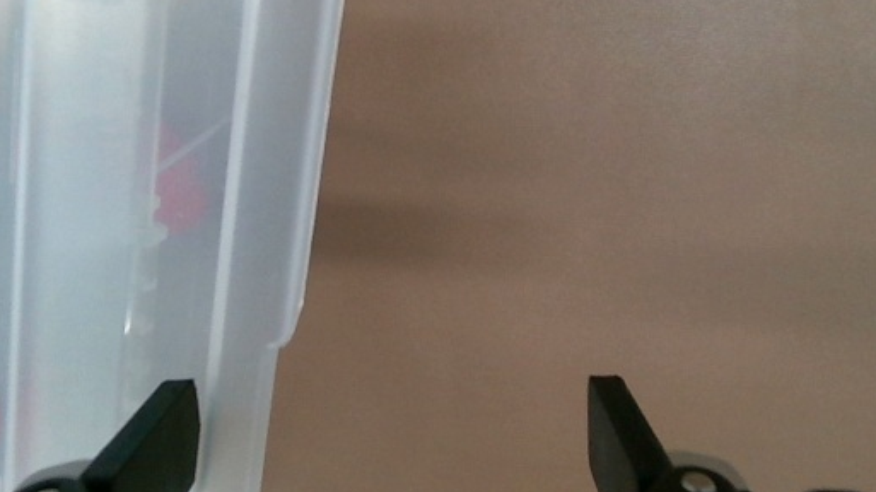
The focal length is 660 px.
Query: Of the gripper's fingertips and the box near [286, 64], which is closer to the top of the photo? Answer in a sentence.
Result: The box near [286, 64] is nearer the top of the photo than the gripper's fingertips.
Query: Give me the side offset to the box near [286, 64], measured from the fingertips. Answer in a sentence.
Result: Measured sideways from the fingers, the position of the box near [286, 64] is 0.021 m to the left.
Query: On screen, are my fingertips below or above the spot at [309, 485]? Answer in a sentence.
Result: In the image, the fingertips are above the spot at [309, 485].
